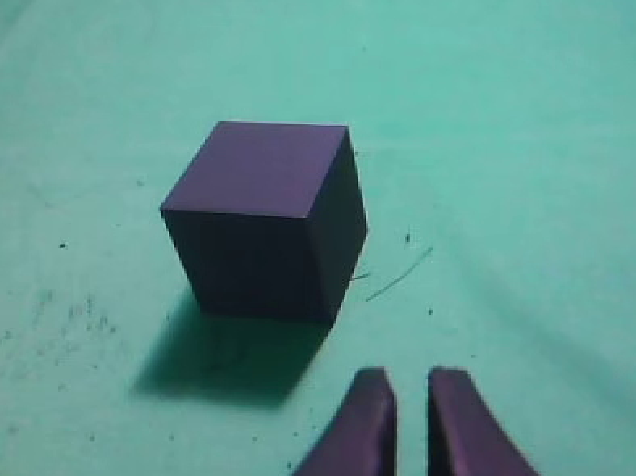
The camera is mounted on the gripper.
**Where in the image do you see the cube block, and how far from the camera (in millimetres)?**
(265, 217), 277 millimetres

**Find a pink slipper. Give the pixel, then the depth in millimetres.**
I can't tell, because I don't see any pink slipper.

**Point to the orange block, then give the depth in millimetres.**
I can't see the orange block here.

